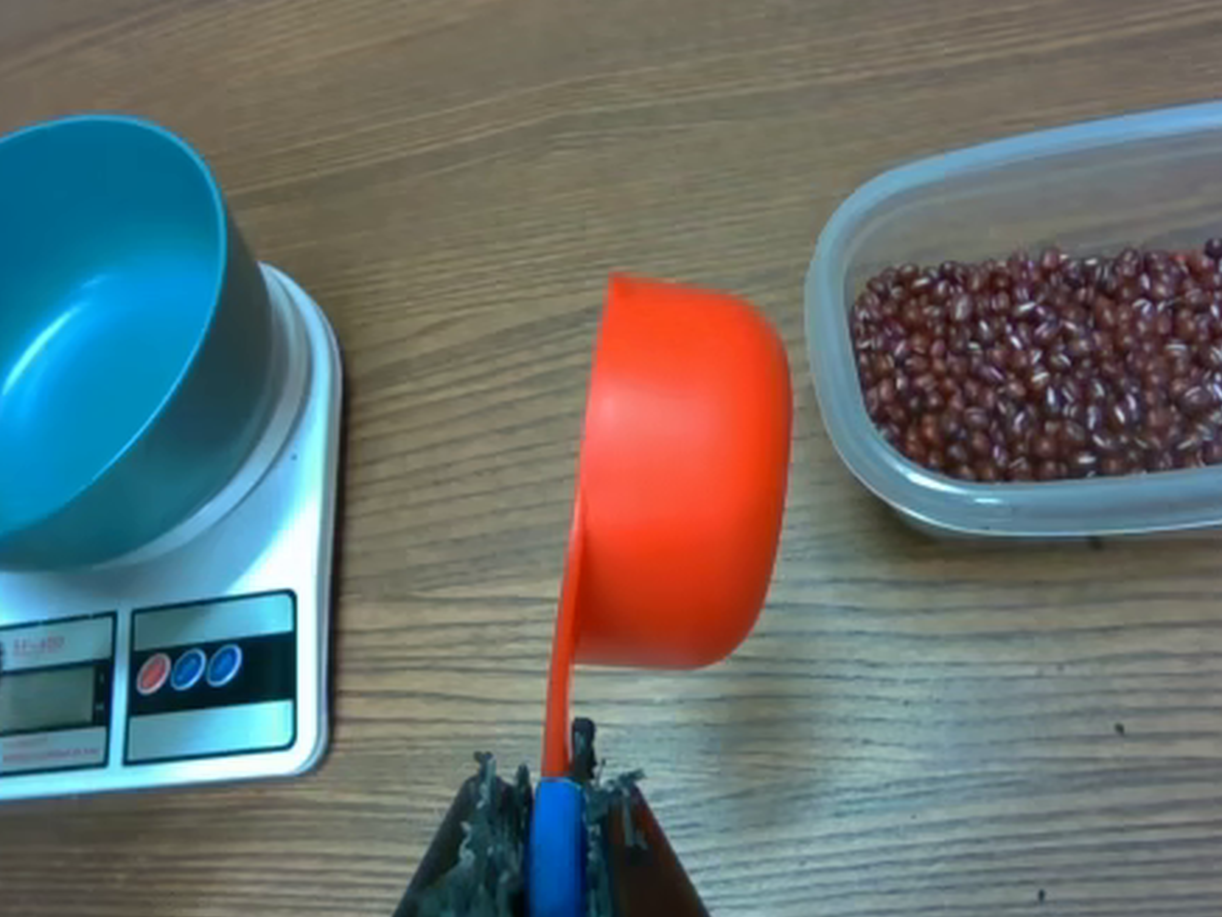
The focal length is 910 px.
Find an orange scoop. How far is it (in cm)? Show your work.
Location: (688, 399)
Edges: (572, 524), (775, 552)
Size in pixels = sqrt((775 - 572)**2 + (552 - 524)**2) = 205 px
True size ~ 2.9 cm
Distance = focal length * true size / size in pixels = 910 * 2.9 / 205 = 12.9 cm
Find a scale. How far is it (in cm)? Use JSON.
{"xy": [166, 646], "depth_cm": 32.6}
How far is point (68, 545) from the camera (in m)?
0.277
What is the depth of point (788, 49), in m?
0.398
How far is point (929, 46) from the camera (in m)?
0.381
